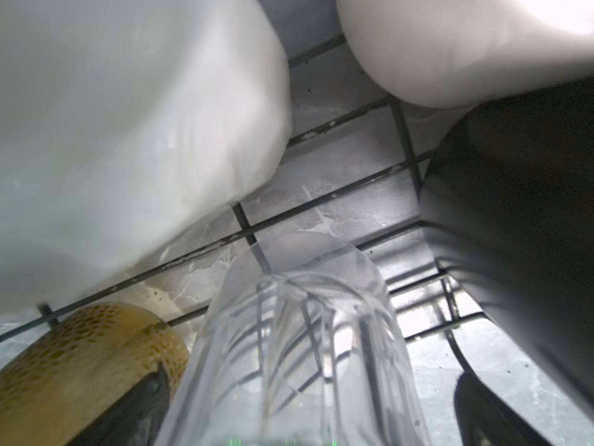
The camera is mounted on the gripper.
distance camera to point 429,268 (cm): 15.3
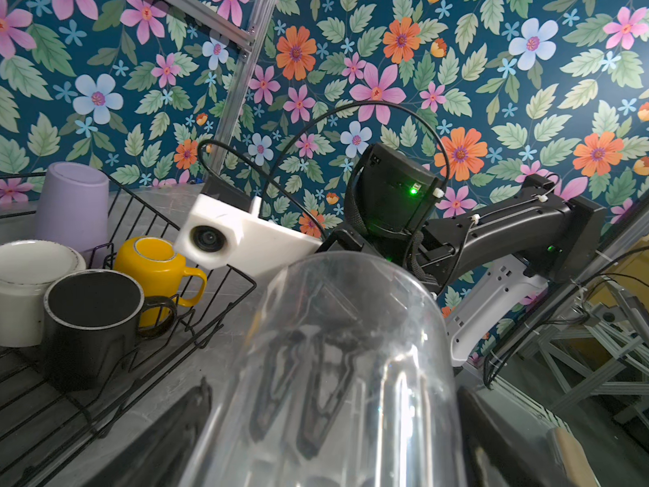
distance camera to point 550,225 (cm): 30.9
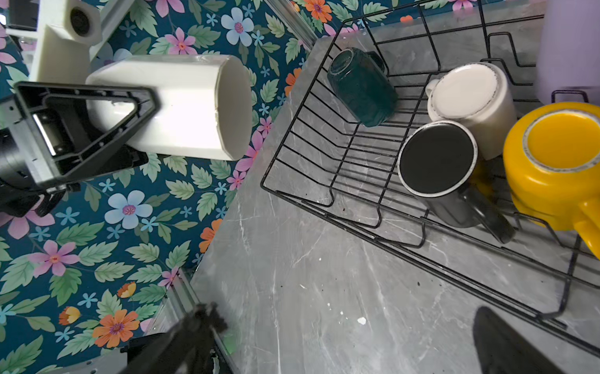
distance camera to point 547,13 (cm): 20.5
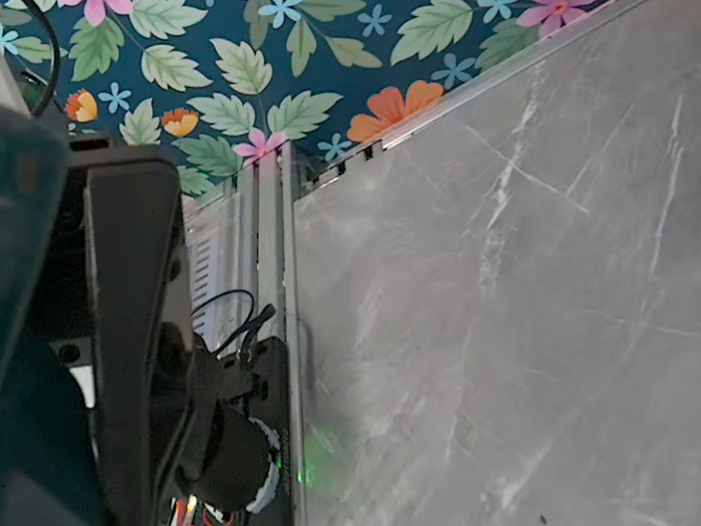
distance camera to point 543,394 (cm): 43.5
